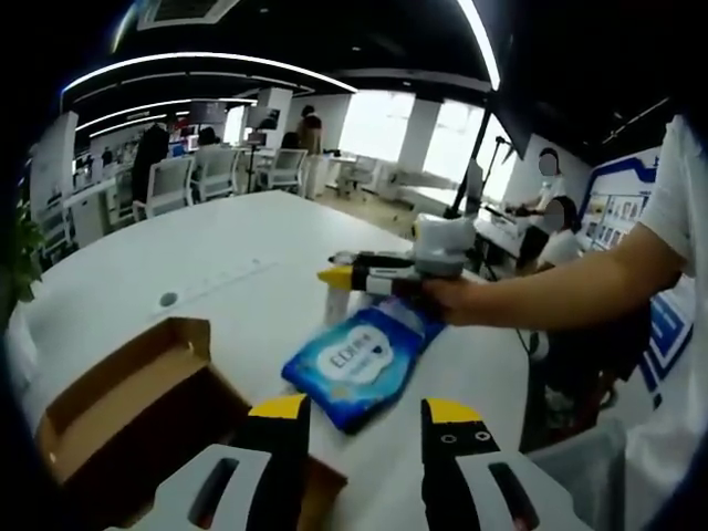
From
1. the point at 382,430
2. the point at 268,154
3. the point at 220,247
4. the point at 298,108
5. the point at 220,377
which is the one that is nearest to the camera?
the point at 220,377

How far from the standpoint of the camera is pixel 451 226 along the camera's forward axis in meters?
0.250

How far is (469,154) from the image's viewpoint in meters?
3.619

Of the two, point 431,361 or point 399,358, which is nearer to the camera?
point 399,358

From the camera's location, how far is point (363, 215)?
3.560 meters

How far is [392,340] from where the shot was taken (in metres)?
0.324

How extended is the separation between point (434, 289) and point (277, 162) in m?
2.913

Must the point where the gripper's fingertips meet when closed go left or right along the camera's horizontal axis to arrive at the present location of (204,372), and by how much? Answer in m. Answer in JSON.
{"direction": "left", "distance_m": 0.144}

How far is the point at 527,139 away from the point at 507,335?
942mm

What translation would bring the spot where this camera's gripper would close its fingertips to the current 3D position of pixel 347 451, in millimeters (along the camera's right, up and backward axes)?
(-17, -133, -88)

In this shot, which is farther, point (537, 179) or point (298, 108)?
point (298, 108)

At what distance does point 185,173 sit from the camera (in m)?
1.383

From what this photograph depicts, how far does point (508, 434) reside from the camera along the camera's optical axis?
0.249m

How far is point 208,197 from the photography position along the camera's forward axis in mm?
1959

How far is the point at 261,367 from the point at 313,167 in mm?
3449

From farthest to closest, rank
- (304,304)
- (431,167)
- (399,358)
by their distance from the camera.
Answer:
1. (431,167)
2. (304,304)
3. (399,358)

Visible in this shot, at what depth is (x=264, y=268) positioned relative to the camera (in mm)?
470

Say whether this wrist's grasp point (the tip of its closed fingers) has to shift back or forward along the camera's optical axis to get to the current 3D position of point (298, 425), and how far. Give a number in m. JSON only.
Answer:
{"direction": "back", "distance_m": 0.046}

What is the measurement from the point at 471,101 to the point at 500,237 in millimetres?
4241

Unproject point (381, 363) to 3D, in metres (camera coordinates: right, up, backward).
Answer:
(0.020, -0.097, -0.285)

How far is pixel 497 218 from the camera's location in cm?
141.7

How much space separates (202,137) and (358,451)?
2.914 m

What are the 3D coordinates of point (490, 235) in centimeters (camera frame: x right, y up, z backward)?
(48.3, 19.9, -79.6)

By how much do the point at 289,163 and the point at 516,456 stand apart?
3.200m

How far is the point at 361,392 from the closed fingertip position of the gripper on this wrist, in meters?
0.137

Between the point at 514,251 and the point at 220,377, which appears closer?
the point at 220,377

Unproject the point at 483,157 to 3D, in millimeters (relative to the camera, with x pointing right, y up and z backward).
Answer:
(2176, 2373, -3421)
